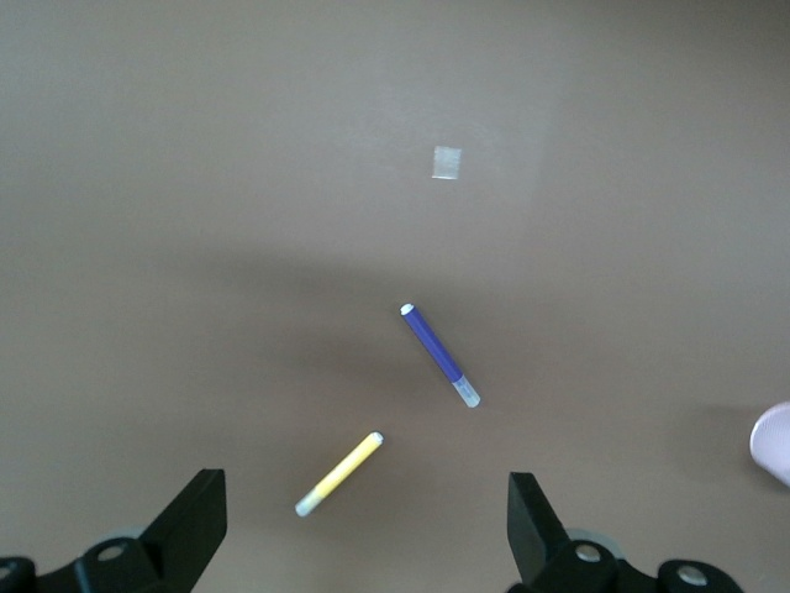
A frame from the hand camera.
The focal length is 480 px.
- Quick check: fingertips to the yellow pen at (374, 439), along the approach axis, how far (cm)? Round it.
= 35
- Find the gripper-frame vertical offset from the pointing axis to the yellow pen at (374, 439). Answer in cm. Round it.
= down 12
